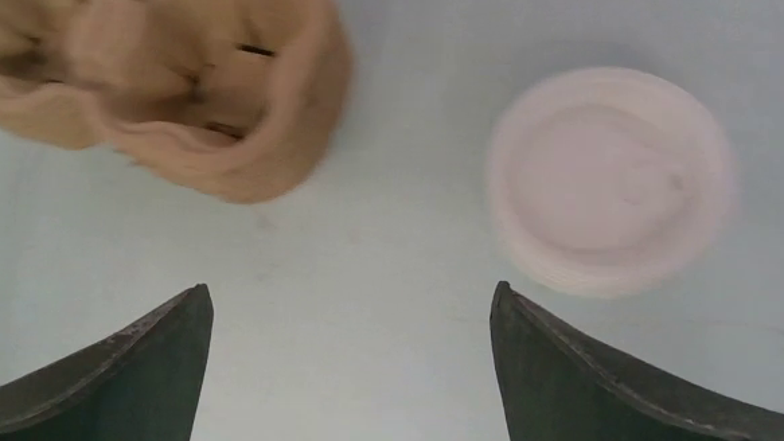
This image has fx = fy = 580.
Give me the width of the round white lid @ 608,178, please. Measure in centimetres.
9.7
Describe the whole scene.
A brown molded carrier, partly cut off, sits at the top left, and a shallow, round whitish item that looks like a lid or dish sits at the right. Both are on a plain, pale grey surface. Two dark gripper fingers reach in from the bottom of the slightly blurry view.
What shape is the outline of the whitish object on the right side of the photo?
It is round, like a shallow disc.
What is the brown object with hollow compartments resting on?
It is resting on a pale grey surface.
